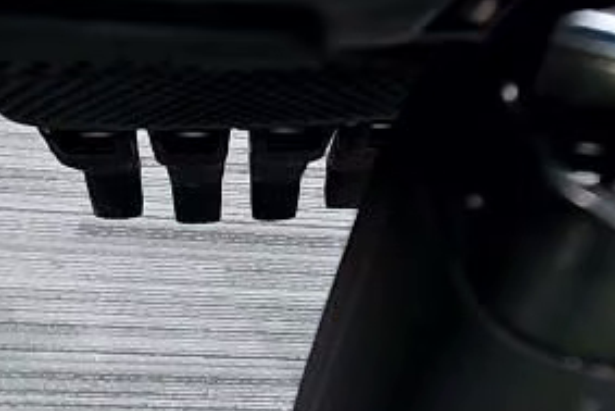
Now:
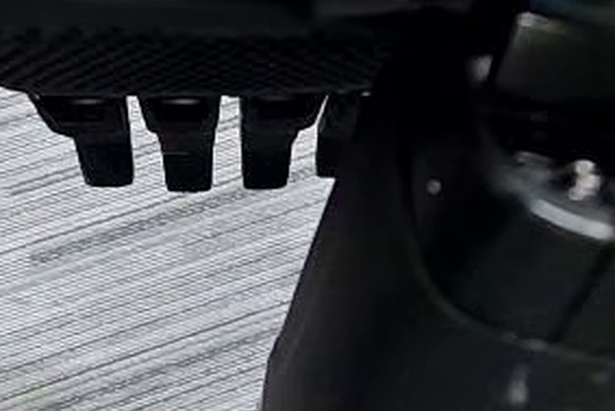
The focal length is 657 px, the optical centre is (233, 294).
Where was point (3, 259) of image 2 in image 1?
[53, 218]
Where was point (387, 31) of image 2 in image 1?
on the gripper
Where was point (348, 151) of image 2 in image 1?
on the gripper
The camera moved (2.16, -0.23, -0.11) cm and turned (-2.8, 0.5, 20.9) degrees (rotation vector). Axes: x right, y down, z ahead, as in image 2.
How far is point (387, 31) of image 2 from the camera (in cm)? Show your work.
Match in image 1: it moves with the camera, so can't triangulate
Depth by eye: about 6.1 cm
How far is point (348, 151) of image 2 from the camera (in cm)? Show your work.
Match in image 1: it moves with the camera, so can't triangulate
Depth by eye: about 6.5 cm
